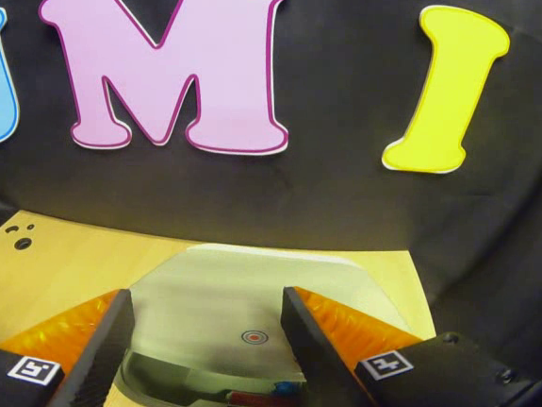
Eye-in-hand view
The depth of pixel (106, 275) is 56.2 centimeters.
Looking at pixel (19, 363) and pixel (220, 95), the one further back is pixel (220, 95).
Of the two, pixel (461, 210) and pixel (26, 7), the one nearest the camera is pixel (26, 7).
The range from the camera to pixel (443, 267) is 73.4 centimeters.
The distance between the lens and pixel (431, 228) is 62.1 centimeters.
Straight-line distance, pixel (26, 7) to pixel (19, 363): 51.0 centimeters.
